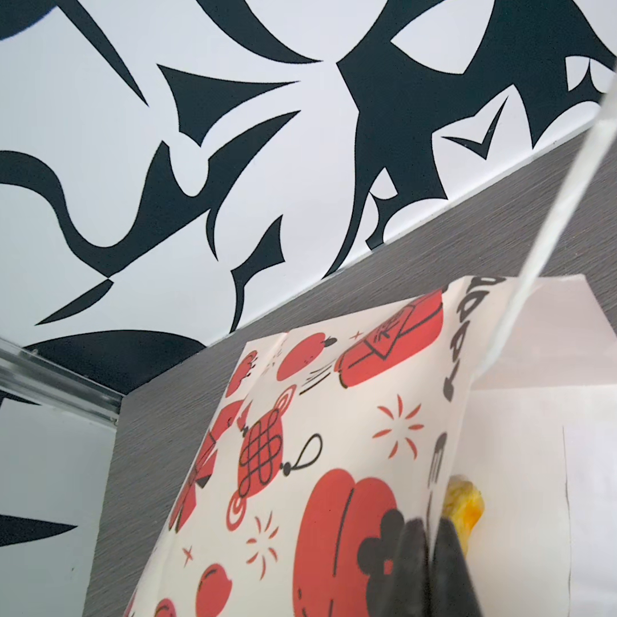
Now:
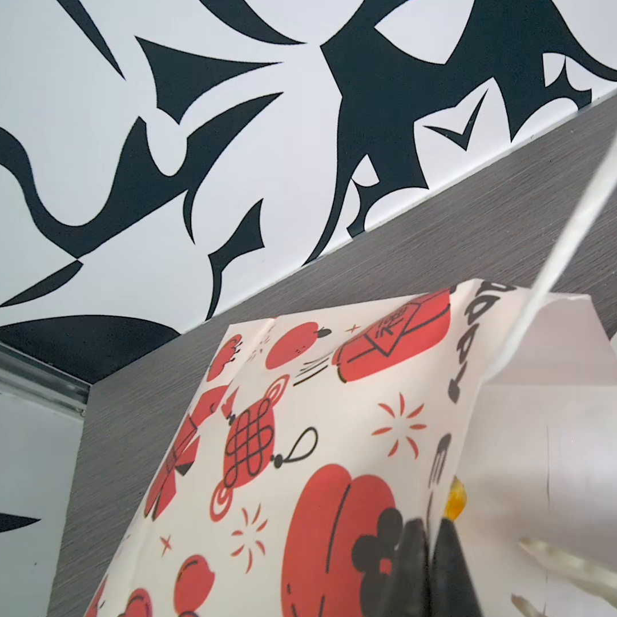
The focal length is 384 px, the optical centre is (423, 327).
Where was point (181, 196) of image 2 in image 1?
[203, 215]
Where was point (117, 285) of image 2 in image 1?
[145, 301]
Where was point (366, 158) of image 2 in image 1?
[383, 172]
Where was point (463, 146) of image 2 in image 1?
[483, 156]
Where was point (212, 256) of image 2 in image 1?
[234, 272]
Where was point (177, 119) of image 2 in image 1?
[199, 141]
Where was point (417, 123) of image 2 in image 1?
[435, 134]
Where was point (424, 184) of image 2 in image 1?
[443, 195]
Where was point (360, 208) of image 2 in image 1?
[378, 220]
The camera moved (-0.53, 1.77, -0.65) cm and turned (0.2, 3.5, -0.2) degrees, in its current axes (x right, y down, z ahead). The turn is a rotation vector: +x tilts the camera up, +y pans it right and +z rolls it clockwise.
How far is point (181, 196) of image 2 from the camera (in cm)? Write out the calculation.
Match in image 1: (203, 215)
Lens distortion: small, but non-square pixels can throw off triangulation
Depth by eye ≈ 40.9 cm
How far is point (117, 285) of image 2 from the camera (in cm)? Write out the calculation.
Match in image 1: (145, 301)
Lens distortion: small
Corrected for the turn = (145, 301) rotated by (-0.2, -3.5, 0.2) degrees = (108, 300)
Shift in y = 300 − 285 = 15 px
Pixels from centre = 300 − 327 = -27 px
Depth = (focal length × move down − pixels from centre × move ahead) ÷ shift = (384 × 1.77 − (-27) × (-0.65)) ÷ 15 = (679.68 − 17.55) ÷ 15 = 662.13 ÷ 15 = 44.1 cm
